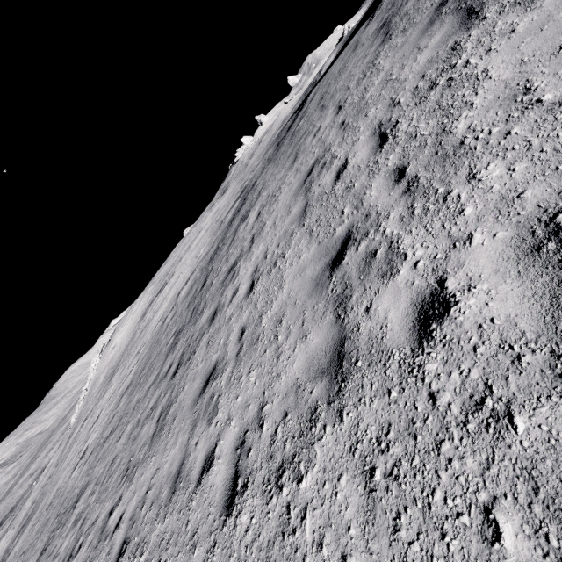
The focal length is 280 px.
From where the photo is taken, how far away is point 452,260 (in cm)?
262

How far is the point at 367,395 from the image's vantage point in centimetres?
266

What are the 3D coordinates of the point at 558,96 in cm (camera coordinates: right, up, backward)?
(252, 168, -255)

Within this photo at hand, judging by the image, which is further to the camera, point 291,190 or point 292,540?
point 291,190

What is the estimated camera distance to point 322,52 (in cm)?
6956

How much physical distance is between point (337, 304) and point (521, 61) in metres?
3.42

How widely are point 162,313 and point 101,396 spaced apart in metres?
11.1

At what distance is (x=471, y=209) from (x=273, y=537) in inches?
147

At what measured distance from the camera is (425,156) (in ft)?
12.1

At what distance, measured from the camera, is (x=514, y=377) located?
183 cm

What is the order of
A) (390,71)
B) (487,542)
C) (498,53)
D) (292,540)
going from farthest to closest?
(390,71) → (498,53) → (292,540) → (487,542)

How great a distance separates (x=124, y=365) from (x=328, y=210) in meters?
22.2

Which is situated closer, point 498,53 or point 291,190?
point 498,53

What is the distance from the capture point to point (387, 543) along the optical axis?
196 cm

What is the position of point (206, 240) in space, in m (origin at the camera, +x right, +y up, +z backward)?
(-5.39, 2.97, -20.41)

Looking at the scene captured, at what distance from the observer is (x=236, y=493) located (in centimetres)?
353

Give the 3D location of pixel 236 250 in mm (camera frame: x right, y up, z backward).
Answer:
(-1610, 1100, -10203)

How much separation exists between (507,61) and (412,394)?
3987 millimetres

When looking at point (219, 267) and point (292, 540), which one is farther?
point (219, 267)

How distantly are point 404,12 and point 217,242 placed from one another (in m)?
11.5

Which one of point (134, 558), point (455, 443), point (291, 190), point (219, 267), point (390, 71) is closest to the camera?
point (455, 443)

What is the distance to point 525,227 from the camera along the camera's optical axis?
2.23 meters

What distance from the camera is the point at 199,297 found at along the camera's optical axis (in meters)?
11.4
